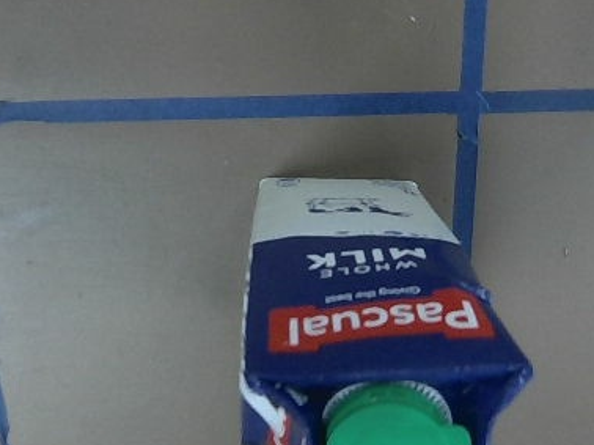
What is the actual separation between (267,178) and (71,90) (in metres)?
0.097

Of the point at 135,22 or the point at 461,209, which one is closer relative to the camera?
the point at 135,22

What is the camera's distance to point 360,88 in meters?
0.337

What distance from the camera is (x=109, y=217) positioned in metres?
0.353

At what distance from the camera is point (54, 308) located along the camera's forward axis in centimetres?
36.6

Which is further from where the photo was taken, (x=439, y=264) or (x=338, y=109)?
(x=338, y=109)

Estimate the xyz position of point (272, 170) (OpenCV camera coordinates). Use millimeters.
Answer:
(-11, -24, 348)

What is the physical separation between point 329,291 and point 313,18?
0.543ft

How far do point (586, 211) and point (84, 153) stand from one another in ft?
0.789

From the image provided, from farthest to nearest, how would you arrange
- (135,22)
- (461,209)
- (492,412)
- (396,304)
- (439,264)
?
1. (461,209)
2. (135,22)
3. (439,264)
4. (396,304)
5. (492,412)

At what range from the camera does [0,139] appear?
344 mm

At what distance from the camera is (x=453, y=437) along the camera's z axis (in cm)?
16.8

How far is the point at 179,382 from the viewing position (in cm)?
37.7

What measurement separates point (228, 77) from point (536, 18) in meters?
0.139

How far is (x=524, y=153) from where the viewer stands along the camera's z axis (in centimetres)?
34.5

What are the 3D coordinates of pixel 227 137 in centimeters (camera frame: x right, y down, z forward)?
(-3.2, -3.9, 34.3)

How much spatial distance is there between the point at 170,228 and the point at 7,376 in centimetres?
12.0

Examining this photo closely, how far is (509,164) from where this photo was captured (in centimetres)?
34.6

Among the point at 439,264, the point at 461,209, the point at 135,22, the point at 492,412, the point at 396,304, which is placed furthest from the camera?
the point at 461,209

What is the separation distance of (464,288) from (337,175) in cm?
15.5

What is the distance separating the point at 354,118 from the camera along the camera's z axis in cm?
34.1

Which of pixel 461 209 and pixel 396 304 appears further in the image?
pixel 461 209

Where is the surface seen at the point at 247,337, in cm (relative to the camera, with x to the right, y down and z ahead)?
(-1.3, 3.0, 19.1)
